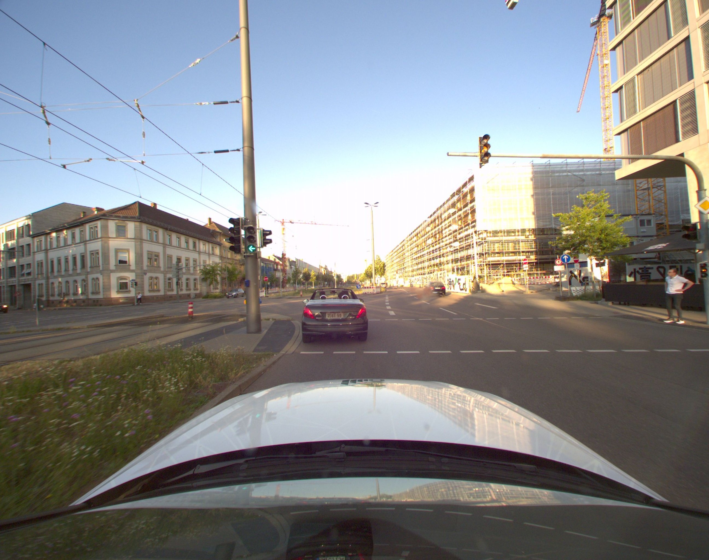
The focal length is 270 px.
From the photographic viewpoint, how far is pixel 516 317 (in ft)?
36.6

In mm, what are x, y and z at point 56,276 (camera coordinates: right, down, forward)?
(-49012, -284, 42891)

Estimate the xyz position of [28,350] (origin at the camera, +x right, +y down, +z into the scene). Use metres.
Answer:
(-8.64, 1.87, 6.94)

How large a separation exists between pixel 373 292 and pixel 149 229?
35.5 metres

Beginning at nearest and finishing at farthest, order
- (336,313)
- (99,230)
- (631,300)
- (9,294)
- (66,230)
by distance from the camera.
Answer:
(336,313) → (631,300) → (99,230) → (66,230) → (9,294)

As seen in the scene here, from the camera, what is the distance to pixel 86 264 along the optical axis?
38.3 m

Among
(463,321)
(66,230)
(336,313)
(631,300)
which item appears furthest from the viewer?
(66,230)

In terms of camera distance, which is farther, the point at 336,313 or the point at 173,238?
the point at 173,238

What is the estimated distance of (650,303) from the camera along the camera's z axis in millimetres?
12158

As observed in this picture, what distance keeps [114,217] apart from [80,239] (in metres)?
8.22

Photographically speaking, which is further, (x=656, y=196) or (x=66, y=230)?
(x=66, y=230)

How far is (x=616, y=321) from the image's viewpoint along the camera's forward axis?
9687 mm

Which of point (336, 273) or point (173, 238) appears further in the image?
point (173, 238)

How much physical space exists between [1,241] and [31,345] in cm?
7853

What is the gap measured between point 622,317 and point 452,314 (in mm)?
6382

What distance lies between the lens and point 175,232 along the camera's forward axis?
150ft

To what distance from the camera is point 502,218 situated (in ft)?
155

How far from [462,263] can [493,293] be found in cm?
3277

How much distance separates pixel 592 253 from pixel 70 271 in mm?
64486

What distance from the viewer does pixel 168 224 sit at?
152 feet

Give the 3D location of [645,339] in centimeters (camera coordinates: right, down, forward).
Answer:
(727, 154, 675)

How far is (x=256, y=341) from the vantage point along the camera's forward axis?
6.87 metres

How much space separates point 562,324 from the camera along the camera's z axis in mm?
9183
